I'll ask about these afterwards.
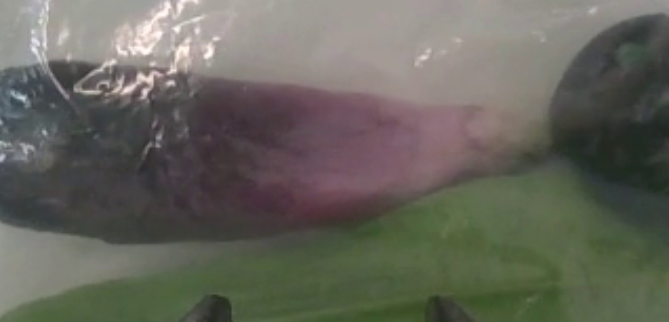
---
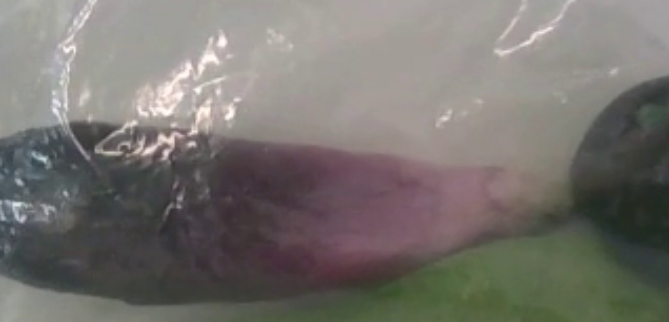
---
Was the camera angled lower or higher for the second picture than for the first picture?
higher
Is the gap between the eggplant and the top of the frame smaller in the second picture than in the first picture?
no
